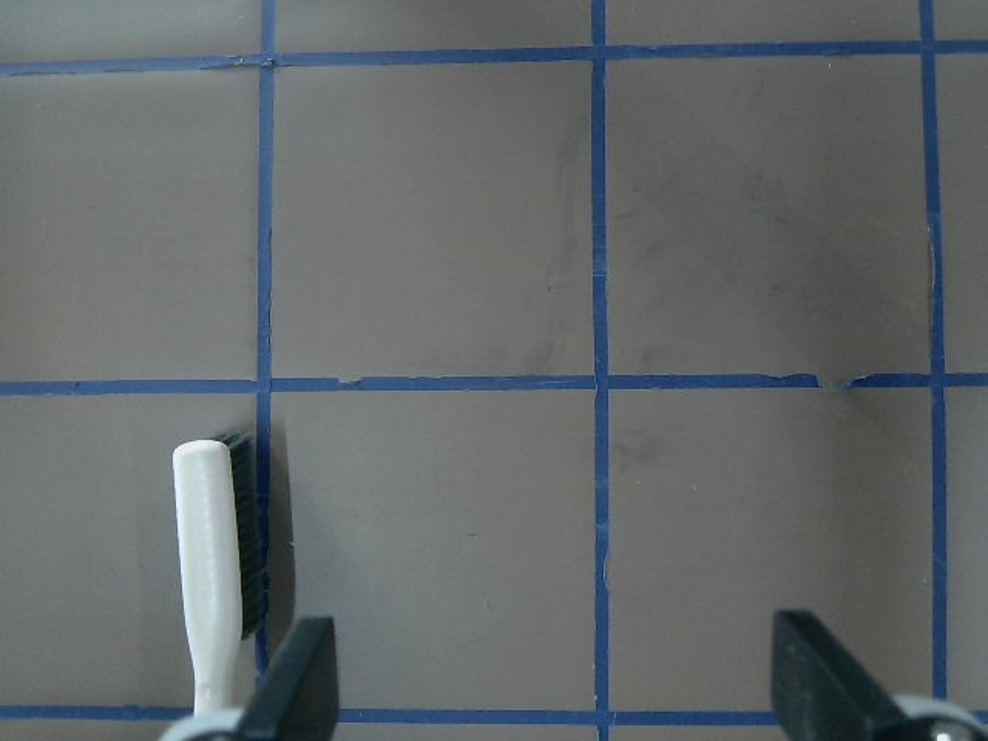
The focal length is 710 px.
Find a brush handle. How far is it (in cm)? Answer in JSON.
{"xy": [201, 462], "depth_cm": 46.1}
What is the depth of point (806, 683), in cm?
12.9
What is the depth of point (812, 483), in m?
0.50
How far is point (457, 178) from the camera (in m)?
0.52
